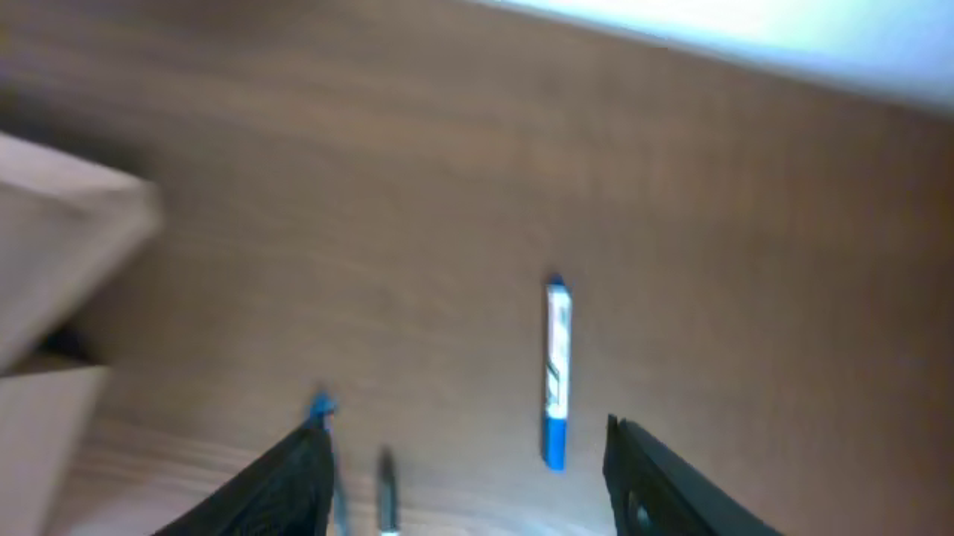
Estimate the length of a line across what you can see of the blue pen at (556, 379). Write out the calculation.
Actual size ≈ 14.3 cm
Edge pixels: (555, 469), (559, 277)
Apparent size = √((559 − 555)² + (469 − 277)²) = 192 px
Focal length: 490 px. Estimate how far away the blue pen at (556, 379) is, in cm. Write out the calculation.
Depth = focal length × actual size ÷ apparent size = 490 × 14.3 ÷ 192 = 36.5 cm
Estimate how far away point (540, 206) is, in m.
0.376
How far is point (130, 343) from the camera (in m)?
0.338
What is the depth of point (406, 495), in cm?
34.6
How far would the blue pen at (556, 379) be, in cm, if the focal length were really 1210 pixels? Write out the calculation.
Depth = focal length × actual size ÷ apparent size = 1210 × 14.3 ÷ 192 = 90.1 cm
